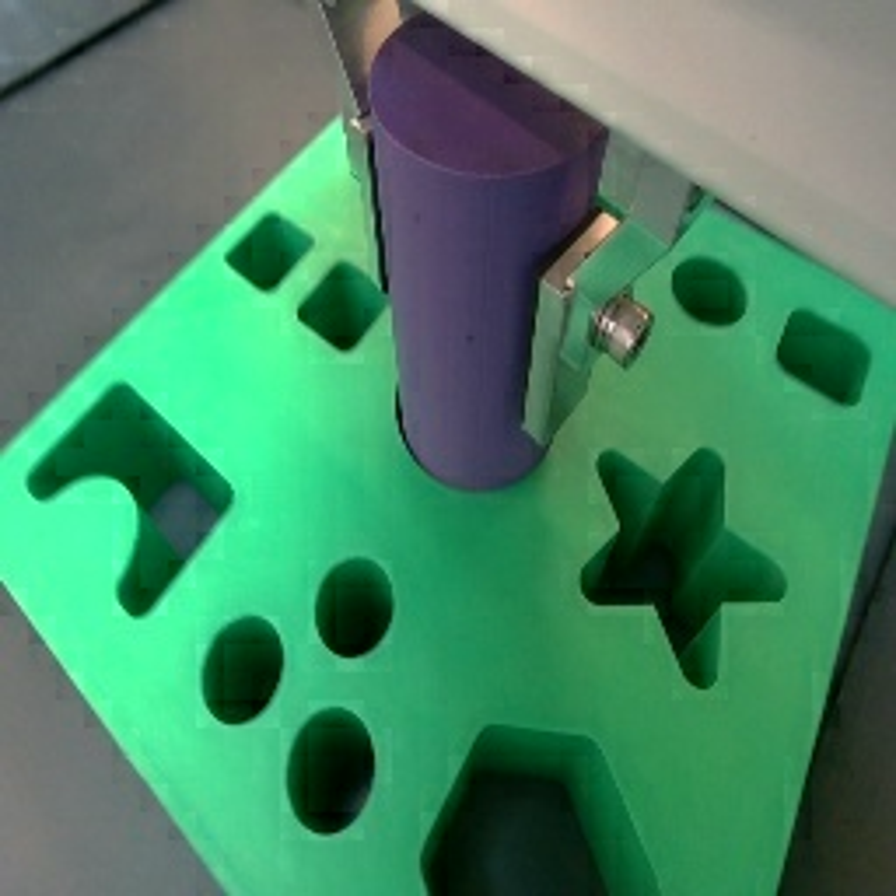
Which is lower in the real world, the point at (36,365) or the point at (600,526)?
point at (36,365)

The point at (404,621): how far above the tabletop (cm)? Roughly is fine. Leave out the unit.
5

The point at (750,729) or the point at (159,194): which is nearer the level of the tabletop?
point at (159,194)

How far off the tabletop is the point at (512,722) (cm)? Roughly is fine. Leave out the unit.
5

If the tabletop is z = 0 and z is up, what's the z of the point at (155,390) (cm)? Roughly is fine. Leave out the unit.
5

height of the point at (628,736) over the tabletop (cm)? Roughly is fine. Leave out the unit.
5

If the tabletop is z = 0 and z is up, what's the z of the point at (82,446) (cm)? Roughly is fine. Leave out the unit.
4

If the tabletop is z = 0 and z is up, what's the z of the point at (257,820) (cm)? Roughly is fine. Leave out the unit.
5

